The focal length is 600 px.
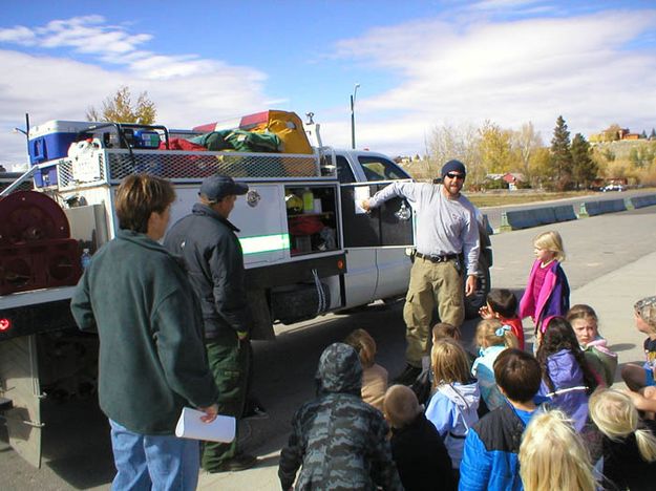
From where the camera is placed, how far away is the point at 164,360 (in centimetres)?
237

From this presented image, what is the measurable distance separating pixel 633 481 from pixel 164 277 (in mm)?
2718

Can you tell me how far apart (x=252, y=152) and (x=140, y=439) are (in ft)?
10.5

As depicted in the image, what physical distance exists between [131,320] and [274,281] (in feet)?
9.36

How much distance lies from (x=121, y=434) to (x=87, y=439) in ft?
8.53

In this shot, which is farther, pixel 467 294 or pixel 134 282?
pixel 467 294

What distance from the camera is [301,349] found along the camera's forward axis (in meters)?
7.05

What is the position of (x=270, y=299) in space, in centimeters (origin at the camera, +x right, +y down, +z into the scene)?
(-52, 49, 543)

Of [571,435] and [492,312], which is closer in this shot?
[571,435]

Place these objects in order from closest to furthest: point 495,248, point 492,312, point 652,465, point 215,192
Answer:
point 652,465, point 215,192, point 492,312, point 495,248

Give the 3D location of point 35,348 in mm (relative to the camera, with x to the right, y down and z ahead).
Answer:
(-1879, 663, 3873)

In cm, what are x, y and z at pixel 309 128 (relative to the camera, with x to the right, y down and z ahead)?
(-21, -127, 655)

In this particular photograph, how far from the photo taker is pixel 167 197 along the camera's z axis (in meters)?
2.61

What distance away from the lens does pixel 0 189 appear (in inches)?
232

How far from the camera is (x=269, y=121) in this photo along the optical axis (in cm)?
590

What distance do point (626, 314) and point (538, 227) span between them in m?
16.5

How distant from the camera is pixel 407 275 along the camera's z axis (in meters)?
7.40

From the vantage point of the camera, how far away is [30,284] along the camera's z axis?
3830mm

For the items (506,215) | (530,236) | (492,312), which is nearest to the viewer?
(492,312)

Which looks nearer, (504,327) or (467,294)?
(504,327)

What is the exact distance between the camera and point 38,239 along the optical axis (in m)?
3.92

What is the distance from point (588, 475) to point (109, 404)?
189 centimetres

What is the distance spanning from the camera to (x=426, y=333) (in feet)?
17.9
